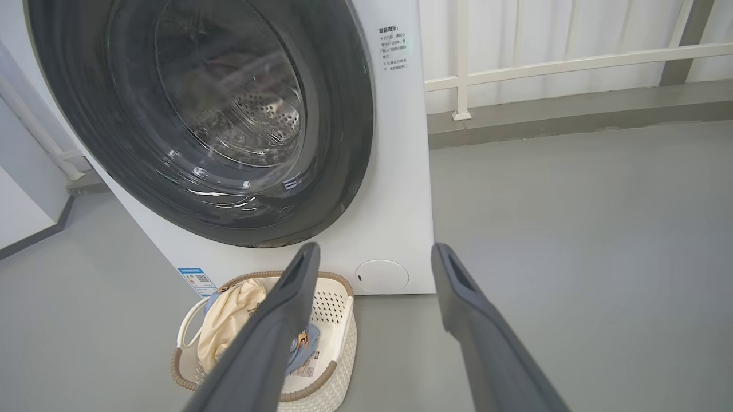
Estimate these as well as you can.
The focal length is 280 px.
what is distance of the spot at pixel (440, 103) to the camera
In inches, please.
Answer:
44.4
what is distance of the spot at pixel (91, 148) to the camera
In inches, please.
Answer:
16.0
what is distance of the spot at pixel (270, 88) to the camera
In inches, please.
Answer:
15.1
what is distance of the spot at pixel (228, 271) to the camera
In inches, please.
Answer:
22.6
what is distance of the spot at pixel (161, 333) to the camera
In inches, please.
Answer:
24.2
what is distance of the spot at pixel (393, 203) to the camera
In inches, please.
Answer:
16.9
